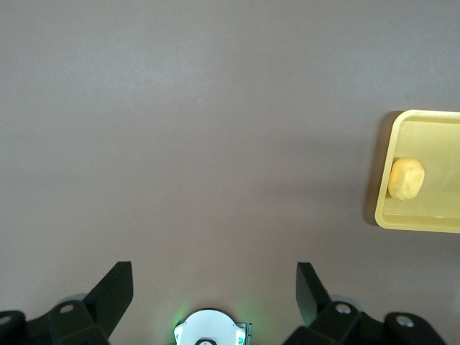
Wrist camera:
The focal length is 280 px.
If the tray at (424, 124) gets towed away from the middle of the image, which side goes first, left or right? -> Right
If the image were mirrored left to right before planning, on which side, left or right, would the potato appear? -> Left
